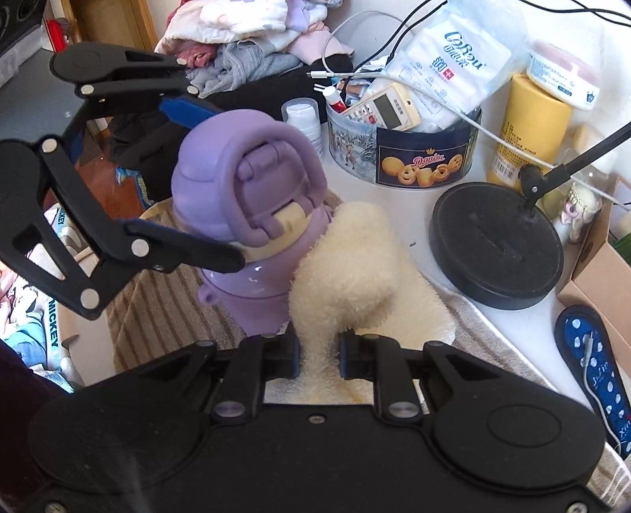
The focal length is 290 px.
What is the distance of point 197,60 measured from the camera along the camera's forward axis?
392 mm

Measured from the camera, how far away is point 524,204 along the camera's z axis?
27.3cm

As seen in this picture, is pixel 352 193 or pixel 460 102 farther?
pixel 352 193

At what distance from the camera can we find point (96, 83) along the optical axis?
0.10 metres

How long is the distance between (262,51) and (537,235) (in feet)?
1.52

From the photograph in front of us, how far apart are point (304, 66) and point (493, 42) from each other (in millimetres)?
337

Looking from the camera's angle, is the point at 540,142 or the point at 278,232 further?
the point at 540,142

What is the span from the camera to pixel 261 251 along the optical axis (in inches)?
5.23

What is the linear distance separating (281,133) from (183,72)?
0.10 meters

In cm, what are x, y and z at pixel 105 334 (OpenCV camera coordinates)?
(-24.8, 9.4, 27.0)

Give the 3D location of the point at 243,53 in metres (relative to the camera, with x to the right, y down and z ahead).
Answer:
(-0.115, -0.318, 0.377)

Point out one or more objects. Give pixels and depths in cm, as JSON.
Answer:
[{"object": "purple bottle", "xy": [252, 190], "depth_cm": 11.2}, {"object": "yellow tube", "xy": [524, 134], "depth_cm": 25.3}, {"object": "cookie tin", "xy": [406, 154], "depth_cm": 31.5}, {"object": "fluffy cream cloth", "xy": [347, 272], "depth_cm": 10.7}]

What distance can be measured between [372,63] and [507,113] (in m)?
0.19

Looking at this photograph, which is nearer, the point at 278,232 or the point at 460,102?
the point at 278,232

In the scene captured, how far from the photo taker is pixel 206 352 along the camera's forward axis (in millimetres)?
81

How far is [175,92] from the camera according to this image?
12.9 cm

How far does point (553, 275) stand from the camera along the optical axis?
22.5 cm

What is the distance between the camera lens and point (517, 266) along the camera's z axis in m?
0.24
